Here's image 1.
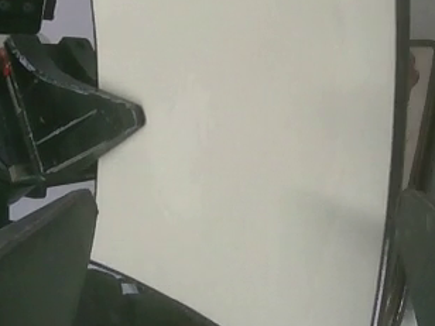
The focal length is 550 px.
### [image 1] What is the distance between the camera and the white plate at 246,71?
23.1 cm

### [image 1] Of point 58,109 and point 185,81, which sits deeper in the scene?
point 58,109

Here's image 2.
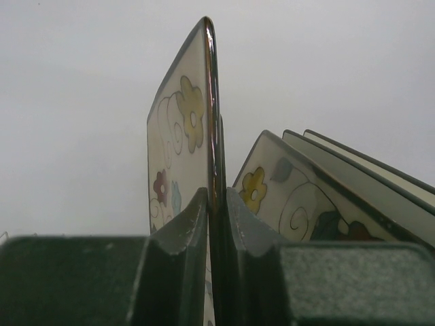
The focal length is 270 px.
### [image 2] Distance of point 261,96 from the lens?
37.7 cm

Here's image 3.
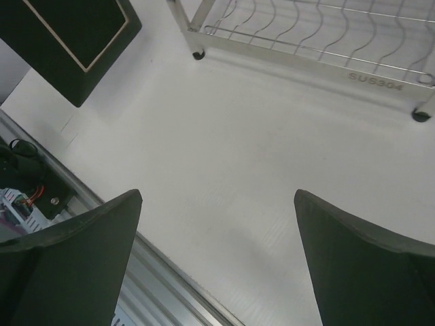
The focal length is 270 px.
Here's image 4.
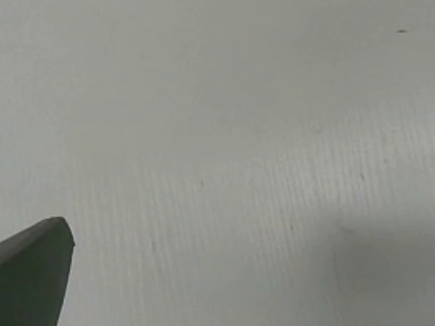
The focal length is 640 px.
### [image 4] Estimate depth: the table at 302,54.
34.9 cm

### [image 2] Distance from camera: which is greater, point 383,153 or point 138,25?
point 383,153

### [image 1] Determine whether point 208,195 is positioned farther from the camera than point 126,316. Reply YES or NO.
NO

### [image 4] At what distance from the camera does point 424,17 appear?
33.1 cm

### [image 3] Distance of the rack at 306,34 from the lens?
45.4 cm

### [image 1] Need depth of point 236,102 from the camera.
24.0 cm

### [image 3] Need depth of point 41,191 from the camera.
49.8 cm

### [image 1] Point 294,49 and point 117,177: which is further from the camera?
point 117,177

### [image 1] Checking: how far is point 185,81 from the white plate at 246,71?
4.6 cm

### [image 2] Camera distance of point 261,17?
35.2 cm

